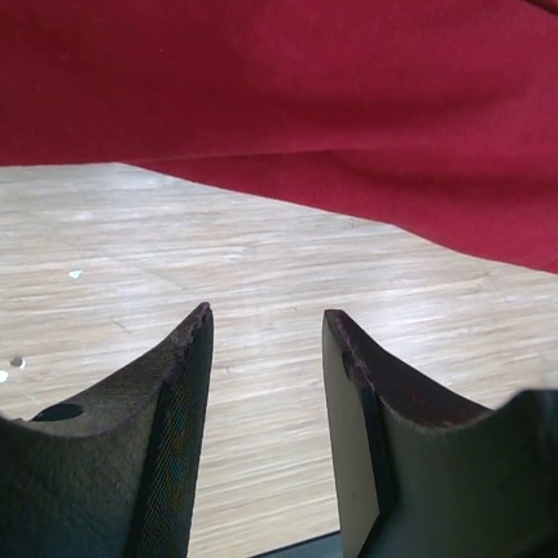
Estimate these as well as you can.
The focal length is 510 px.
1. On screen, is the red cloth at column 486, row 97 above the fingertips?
Yes.
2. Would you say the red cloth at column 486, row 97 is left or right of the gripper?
Right, that's it.
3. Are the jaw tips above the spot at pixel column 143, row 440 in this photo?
Yes.
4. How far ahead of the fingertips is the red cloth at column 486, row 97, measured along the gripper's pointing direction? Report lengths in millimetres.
Close to 92 millimetres.
